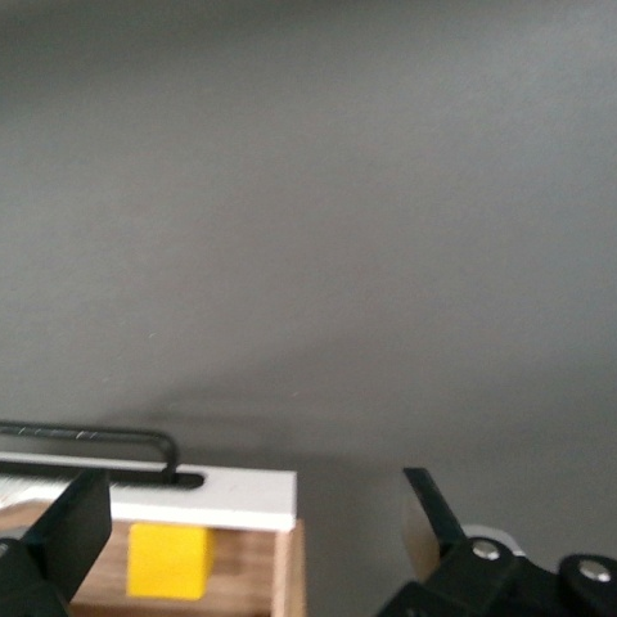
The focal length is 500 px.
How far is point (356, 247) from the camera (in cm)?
48.4
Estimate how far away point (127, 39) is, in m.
0.482
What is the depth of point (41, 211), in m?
0.488
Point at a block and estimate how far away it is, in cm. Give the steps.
Location: (171, 562)
Edges: (127, 560), (210, 564)
Size in pixels = √((210 - 127)² + (564 - 560)²) = 83 px
Real size ≈ 5.4 cm
Distance = focal length · real size / size in pixels = 500 · 5.4 / 83 = 32.5 cm
